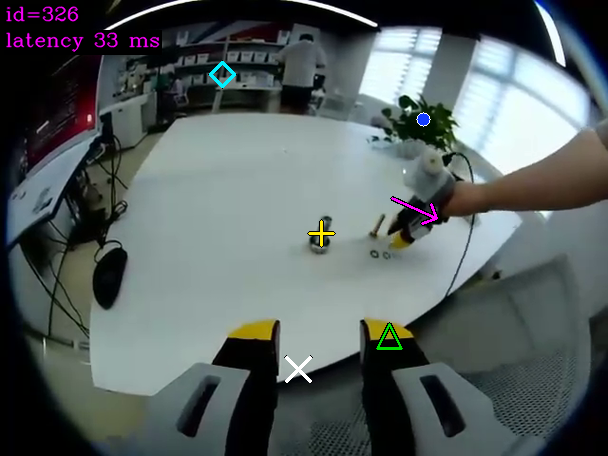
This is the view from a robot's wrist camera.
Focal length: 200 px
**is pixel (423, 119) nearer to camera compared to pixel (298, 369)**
no

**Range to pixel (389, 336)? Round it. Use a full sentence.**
The distance between the lens and pixel (389, 336) is 8 cm.

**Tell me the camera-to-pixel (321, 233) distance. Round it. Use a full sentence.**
Pixel (321, 233) has a depth from the camera of 33 cm.

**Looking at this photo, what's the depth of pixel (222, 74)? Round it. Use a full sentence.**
Pixel (222, 74) has a depth from the camera of 307 cm.

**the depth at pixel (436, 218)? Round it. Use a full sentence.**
In camera coordinates, pixel (436, 218) has a depth of 30 cm.

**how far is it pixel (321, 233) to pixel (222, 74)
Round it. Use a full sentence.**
Going straight from pixel (321, 233) to pixel (222, 74) covers 492 cm.

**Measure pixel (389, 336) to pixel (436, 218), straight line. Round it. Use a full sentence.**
Pixel (436, 218) lies at a distance from pixel (389, 336) of about 29 cm.

